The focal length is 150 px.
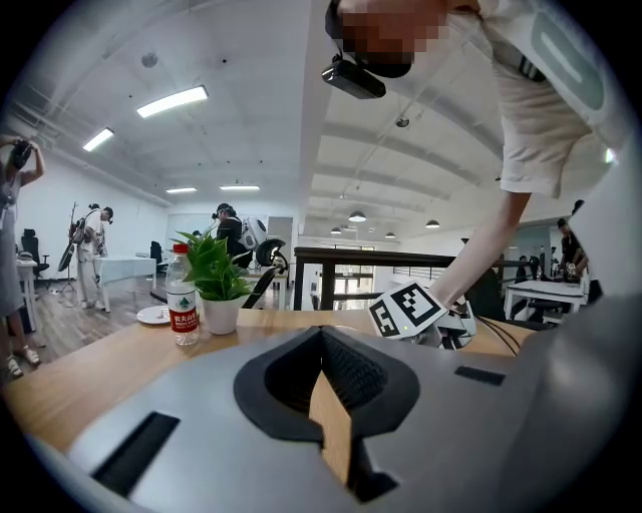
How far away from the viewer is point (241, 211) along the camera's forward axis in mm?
5240

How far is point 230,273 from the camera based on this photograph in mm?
393

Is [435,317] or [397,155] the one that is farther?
[397,155]

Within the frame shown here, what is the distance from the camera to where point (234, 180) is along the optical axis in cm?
483.5

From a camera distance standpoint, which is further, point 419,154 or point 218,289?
point 419,154

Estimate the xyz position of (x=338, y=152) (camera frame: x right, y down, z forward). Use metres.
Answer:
(0.496, -2.808, 3.694)

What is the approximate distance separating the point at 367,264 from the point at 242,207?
5.75 m

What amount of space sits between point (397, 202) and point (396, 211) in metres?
0.72

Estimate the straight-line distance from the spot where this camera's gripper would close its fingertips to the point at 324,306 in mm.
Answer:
667

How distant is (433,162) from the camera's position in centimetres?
326.9

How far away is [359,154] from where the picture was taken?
369.3 cm

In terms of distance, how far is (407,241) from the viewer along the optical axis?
22.858 ft

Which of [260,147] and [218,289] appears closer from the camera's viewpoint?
[218,289]

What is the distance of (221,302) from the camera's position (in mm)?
355

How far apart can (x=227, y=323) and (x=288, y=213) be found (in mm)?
5610

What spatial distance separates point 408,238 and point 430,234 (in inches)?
47.29

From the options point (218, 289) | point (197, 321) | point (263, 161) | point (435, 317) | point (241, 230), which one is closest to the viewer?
point (435, 317)

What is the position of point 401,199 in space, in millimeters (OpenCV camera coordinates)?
(3498, -2364, 5867)

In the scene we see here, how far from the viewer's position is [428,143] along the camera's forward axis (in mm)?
2764

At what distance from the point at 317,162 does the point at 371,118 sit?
213.5 centimetres

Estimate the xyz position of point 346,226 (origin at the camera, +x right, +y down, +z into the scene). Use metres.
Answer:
(1.271, -1.353, 7.253)

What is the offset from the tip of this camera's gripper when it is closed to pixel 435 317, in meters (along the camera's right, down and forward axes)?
(0.149, 0.032, 0.059)

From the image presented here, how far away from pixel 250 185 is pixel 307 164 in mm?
3066

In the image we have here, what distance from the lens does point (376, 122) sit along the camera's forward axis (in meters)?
2.52

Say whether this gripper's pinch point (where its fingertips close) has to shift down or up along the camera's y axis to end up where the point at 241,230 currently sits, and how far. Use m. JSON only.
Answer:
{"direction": "up", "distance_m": 0.335}

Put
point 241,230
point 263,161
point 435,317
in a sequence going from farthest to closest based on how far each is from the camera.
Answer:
point 263,161
point 241,230
point 435,317

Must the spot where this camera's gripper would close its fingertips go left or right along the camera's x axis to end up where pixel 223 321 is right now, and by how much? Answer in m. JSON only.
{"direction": "left", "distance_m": 0.278}
